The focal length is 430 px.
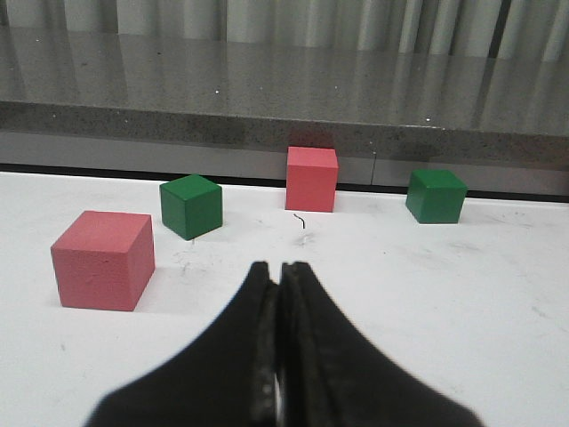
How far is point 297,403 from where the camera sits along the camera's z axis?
79mm

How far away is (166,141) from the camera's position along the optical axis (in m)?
0.57

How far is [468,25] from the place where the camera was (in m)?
1.10

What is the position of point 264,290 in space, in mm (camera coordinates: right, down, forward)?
(-5, 23, 106)

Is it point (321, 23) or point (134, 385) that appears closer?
point (134, 385)

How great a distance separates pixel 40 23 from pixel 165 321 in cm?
107.9

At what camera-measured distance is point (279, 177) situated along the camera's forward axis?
59.4 cm

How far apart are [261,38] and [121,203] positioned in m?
0.75

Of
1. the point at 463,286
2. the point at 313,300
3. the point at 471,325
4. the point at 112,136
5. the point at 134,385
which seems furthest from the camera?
the point at 112,136

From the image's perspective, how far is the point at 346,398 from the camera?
61 mm

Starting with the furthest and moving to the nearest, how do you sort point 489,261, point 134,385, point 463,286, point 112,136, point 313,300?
point 112,136 → point 489,261 → point 463,286 → point 313,300 → point 134,385

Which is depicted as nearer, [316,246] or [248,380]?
[248,380]

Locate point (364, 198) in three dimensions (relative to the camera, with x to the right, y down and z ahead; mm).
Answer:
(105, 7, 572)

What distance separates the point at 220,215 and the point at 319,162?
0.13m

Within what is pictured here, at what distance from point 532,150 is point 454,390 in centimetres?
36.6

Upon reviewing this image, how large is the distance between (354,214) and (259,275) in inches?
16.83

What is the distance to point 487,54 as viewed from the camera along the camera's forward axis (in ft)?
3.66

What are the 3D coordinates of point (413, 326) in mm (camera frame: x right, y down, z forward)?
(107, 110, 364)

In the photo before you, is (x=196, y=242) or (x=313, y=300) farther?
(x=196, y=242)

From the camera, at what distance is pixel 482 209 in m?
0.56

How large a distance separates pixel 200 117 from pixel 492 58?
889mm

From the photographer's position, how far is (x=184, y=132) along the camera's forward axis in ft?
1.84

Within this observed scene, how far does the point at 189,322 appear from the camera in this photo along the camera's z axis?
356 millimetres
